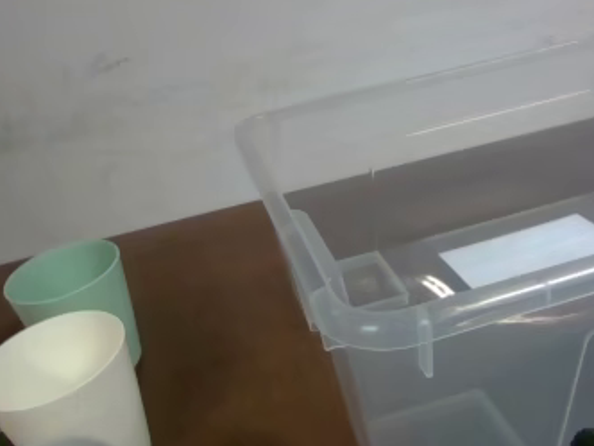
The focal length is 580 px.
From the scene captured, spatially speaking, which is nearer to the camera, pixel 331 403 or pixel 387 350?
pixel 387 350

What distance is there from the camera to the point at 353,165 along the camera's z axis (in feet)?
1.439

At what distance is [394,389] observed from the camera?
20.7 cm

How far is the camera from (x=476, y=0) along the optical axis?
60.3 cm

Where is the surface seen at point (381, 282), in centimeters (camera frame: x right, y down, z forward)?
(6.5, 4.5, 44.3)

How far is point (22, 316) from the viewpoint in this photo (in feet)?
1.159

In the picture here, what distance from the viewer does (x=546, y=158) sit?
47.5 centimetres

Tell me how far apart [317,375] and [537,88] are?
0.899 ft

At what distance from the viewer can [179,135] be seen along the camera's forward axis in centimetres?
58.7

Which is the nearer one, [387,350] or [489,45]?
[387,350]

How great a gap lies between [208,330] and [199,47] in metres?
0.280

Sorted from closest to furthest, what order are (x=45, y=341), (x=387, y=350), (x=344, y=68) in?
(x=387, y=350) → (x=45, y=341) → (x=344, y=68)

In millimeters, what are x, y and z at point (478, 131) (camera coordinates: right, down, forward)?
(139, -70, 452)

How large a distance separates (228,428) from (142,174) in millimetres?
327

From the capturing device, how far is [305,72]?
0.593 m

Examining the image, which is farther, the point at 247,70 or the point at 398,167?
the point at 247,70

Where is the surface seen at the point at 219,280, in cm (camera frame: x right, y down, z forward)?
(-6.6, 4.9, 49.1)

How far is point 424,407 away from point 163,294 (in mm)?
316

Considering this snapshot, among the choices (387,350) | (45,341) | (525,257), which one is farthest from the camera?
(525,257)

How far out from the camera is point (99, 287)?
353mm

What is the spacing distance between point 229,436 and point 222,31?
0.382 metres

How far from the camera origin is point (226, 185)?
0.617 metres

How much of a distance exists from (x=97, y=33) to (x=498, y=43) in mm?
405
